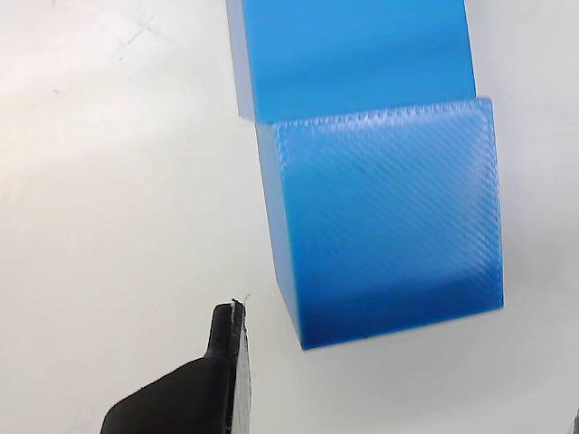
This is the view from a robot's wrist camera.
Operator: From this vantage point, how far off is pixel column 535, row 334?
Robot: 21.8 cm.
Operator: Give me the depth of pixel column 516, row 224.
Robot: 20.8 cm.
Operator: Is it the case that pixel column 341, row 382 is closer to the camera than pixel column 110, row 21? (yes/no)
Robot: No.
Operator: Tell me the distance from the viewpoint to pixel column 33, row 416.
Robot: 19.7 cm.
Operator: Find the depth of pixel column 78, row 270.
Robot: 19.0 cm.
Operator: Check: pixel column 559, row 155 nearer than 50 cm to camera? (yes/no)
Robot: Yes.
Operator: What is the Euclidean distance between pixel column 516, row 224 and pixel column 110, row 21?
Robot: 15.2 cm.
